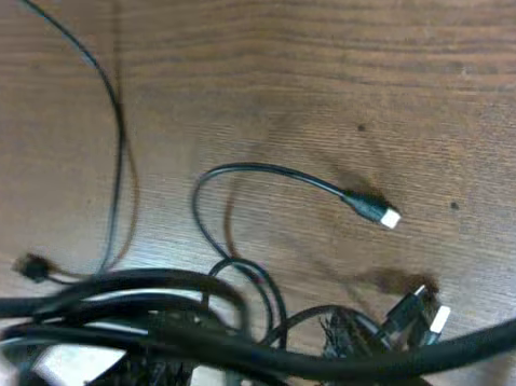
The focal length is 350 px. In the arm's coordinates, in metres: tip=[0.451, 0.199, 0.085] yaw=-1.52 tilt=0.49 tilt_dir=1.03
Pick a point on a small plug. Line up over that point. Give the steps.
Small plug: pixel (370, 206)
Spot straight below the gripper: (337, 237)
Error right in the picture ≈ 0.016 m
Error up in the picture ≈ 0.017 m
Picture right, in the arm's axes = (cos(yaw), sin(yaw)) = (cos(-1.52), sin(-1.52)) = (0.051, -0.999)
Picture up, in the arm's axes = (-sin(yaw), cos(yaw)) = (0.999, 0.051)
Move = error right × picture right + error up × picture up = 0.016 × (0.051, -0.999) + 0.017 × (0.999, 0.051) = (0.018, -0.015) m
Goal = tip + move = (0.451, 0.199) + (0.018, -0.015) = (0.469, 0.184) m
Distance to move = √(0.018² + (-0.015)²) = 0.023 m
Lined up to begin with (within 0.02 m)? 0.023 ≥ 0.02, so no
